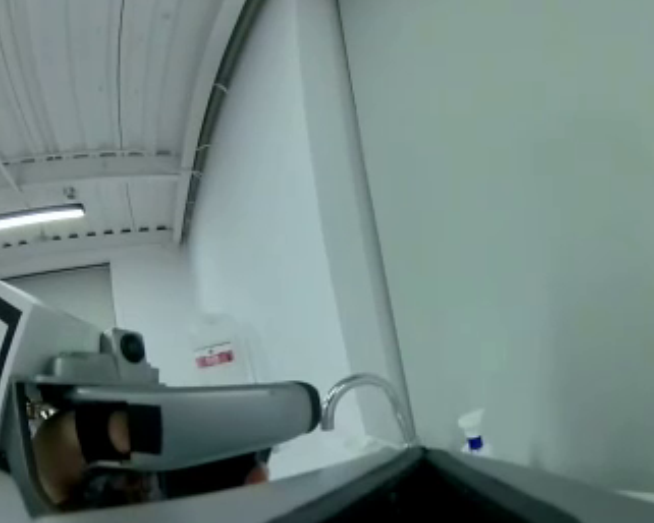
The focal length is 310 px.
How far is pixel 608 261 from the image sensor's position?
0.342 meters

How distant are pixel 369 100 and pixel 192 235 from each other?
3290 millimetres

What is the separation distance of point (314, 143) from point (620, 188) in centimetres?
76.7

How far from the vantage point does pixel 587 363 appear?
0.366 m

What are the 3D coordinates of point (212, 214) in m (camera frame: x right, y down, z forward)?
(-0.822, -0.336, 2.332)

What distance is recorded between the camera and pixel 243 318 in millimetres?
1727

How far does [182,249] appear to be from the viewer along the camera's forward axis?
14.459 ft

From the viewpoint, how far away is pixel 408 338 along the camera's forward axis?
2.554ft

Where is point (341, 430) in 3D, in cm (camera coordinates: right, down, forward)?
(1.6, 49.0, 84.2)

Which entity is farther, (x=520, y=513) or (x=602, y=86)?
(x=602, y=86)

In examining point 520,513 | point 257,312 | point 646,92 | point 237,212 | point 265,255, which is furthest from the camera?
point 237,212

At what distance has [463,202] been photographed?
60.5 centimetres

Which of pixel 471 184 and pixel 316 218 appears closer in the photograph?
pixel 471 184

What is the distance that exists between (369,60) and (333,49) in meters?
0.200

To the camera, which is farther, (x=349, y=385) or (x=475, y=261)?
(x=475, y=261)

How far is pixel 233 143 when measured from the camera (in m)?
1.717

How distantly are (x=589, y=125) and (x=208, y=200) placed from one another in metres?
2.517

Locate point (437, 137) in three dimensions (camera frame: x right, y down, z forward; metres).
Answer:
(0.236, -0.295, 0.666)

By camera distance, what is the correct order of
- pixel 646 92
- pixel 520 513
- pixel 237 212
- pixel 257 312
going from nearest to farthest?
pixel 520 513 → pixel 646 92 → pixel 257 312 → pixel 237 212

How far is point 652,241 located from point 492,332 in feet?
1.155

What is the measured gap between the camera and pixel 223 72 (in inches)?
72.73

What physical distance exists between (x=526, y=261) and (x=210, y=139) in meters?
2.479

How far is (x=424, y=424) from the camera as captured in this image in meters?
0.740
